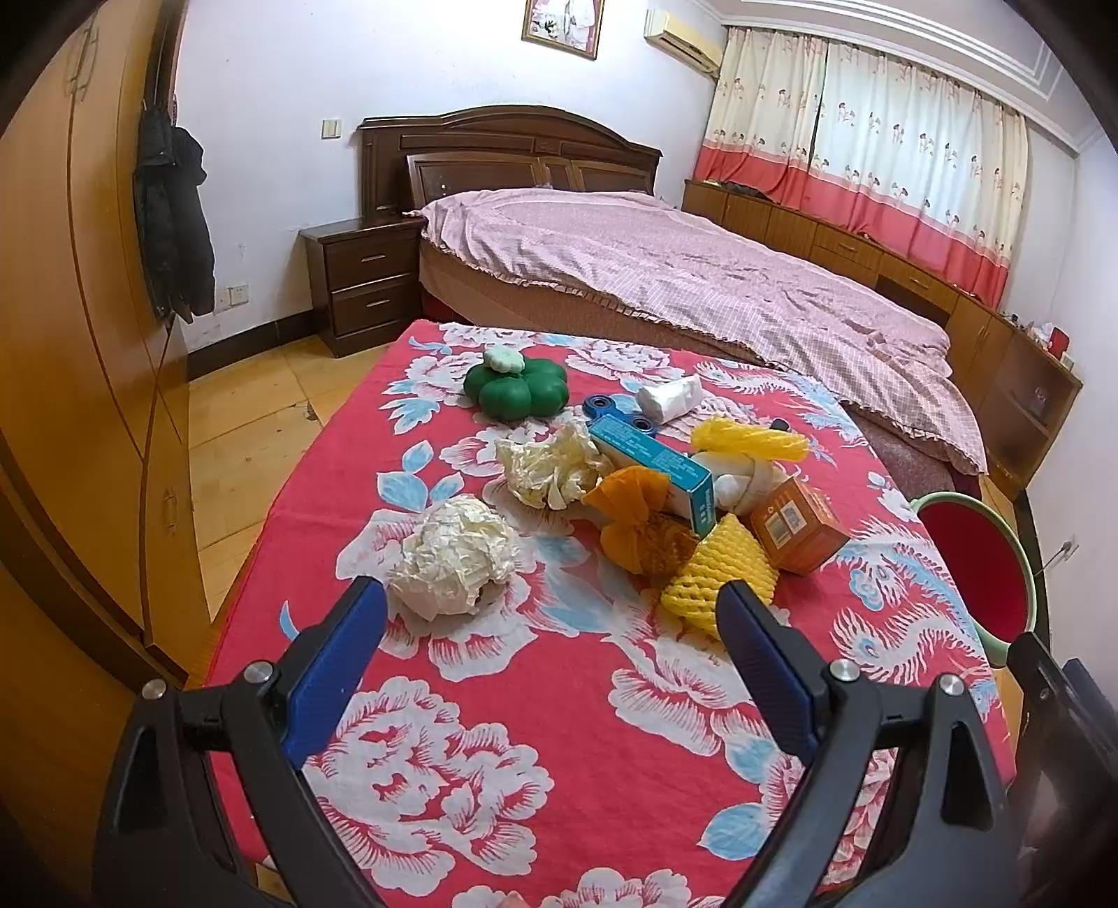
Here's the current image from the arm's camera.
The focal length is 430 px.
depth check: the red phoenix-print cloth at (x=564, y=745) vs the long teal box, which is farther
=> the long teal box
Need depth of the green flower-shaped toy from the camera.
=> 35.8 centimeters
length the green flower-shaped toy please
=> 9.3 centimeters
